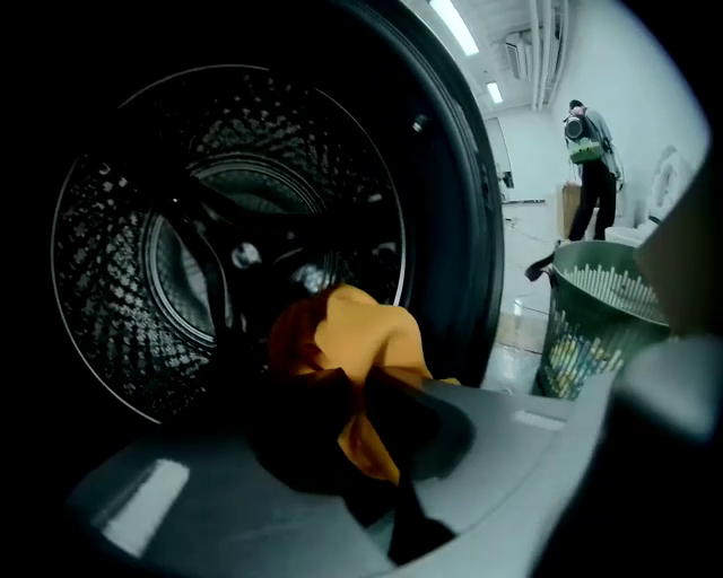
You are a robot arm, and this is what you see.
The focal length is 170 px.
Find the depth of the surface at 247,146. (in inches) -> 11.6
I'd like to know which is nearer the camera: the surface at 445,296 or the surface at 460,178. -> surface at 460,178
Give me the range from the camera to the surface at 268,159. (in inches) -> 13.8
